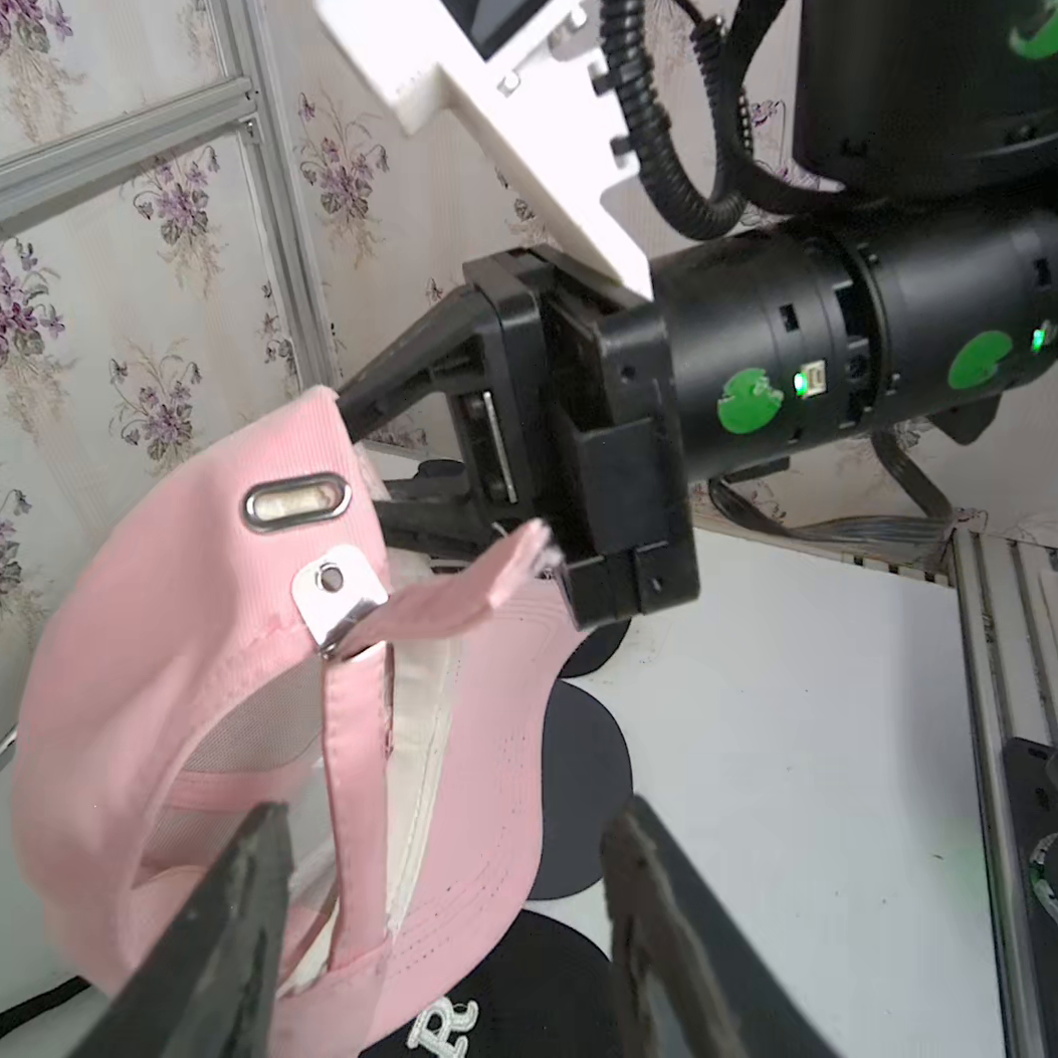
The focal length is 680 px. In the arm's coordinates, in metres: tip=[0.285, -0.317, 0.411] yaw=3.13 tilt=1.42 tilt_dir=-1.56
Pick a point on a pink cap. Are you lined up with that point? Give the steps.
Pink cap: pixel (166, 688)
Spot straight below the gripper: below the image
Error right in the image ≈ -0.061 m
Error up in the image ≈ 0.039 m
Image right, in the arm's axes = (cos(yaw), sin(yaw)) = (cos(3.13), sin(3.13)) = (-1.000, 0.012)
Image up, in the arm's axes = (-sin(yaw), cos(yaw)) = (-0.012, -1.000)
Move = error right * image right + error up * image up = -0.061 * (-1.000, 0.012) + 0.039 * (-0.012, -1.000) = (0.061, -0.040) m
New position = tip + move = (0.285, -0.317) + (0.061, -0.040) = (0.346, -0.357) m
Length of the move = sqrt(0.061^2 + (-0.040)^2) = 0.073 m
Lined up (within 0.02 m)? 0.073 >= 0.02, so no
